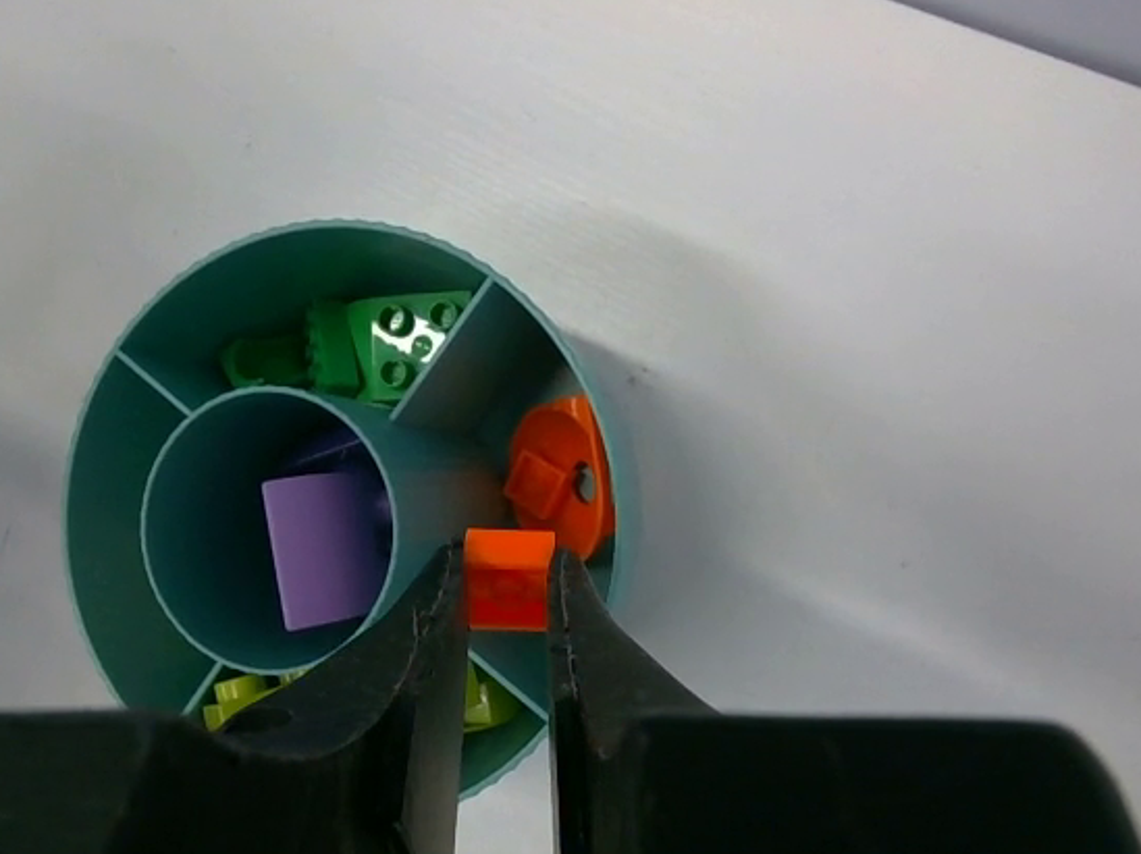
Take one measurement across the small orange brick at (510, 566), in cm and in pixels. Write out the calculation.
True span ≈ 1.8 cm
Opposite edges: (510, 528), (510, 630)
Span in the image = 630 - 528 = 102 px
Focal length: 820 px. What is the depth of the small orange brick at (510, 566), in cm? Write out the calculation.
Distance = focal length × true span / span in the image = 820 × 1.8 / 102 = 14.5 cm
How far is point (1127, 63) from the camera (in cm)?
24.1
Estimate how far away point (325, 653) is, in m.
0.178
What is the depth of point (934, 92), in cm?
25.6
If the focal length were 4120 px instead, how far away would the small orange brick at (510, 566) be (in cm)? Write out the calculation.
Distance = focal length × true span / span in the image = 4120 × 1.8 / 102 = 72.7 cm
